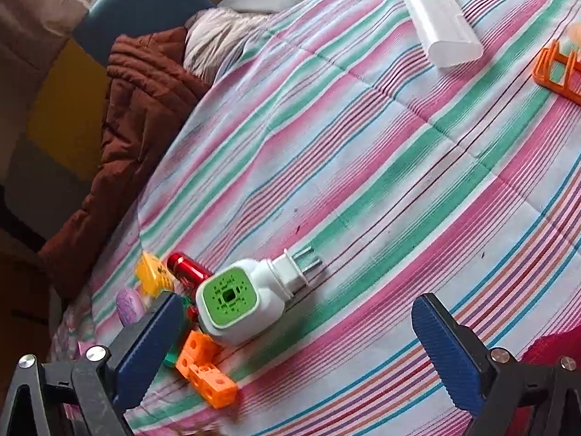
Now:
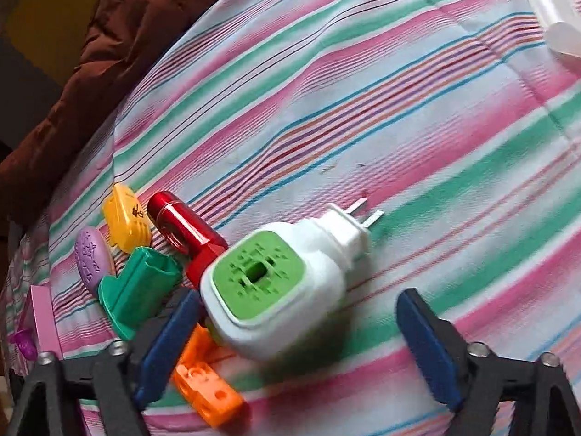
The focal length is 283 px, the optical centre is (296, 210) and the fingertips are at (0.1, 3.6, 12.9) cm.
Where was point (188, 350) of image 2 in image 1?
[195, 353]
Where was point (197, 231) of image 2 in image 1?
[200, 272]
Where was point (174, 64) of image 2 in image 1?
[175, 159]
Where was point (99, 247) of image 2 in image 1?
[135, 301]
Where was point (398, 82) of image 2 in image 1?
[319, 144]
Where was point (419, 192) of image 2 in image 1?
[333, 218]
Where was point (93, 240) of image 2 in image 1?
[130, 295]
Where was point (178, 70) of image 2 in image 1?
[179, 164]
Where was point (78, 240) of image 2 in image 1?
[118, 298]
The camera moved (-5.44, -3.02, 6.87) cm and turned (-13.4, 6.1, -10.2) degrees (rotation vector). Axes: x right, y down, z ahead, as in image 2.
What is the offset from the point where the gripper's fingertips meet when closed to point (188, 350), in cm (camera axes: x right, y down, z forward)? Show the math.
Same point in image 1: (195, 353)
Lens distortion: large, but it has little effect on this depth
With the camera's turn undone = (195, 353) rotated by (13.4, -6.1, 10.2) degrees = (151, 261)
Disparity in y = 261 - 350 = -89 px
Pixels from centre = 261 - 210 = 51 px
Depth = (focal length * move down - pixels from centre * move ahead) / disparity = (283 * (-3.02) - 51 * 6.87) / (-89) = (-854.66 - 350.37) / (-89) = -1205.03 / (-89) = 13.5 cm
Right of the camera: about -6.0 cm
Down from the camera: about 7.7 cm
From the fingertips = (right, down, depth) - fingertips = (-6.0, 7.7, 13.5) - (0.1, 3.6, 12.9) = (-6.1, 4.1, 0.6) cm
Between the fingers? no
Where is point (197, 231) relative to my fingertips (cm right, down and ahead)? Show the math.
Same point in image 1: (200, 272)
Lens distortion: small
With the camera's turn undone = (200, 272) rotated by (13.4, -6.1, 10.2) degrees = (163, 185)
Disparity in y = 185 - 231 = -46 px
Pixels from centre = 185 - 210 = -25 px
Depth = (focal length * move down - pixels from centre * move ahead) / disparity = (283 * (-3.02) - (-25) * 6.87) / (-46) = (-854.66 - (-171.75)) / (-46) = -682.91 / (-46) = 14.8 cm
Right of the camera: about -5.4 cm
Down from the camera: about 1.1 cm
From the fingertips = (right, down, depth) - fingertips = (-5.4, 1.1, 14.8) - (0.1, 3.6, 12.9) = (-5.5, -2.5, 1.9) cm
Between the fingers? no
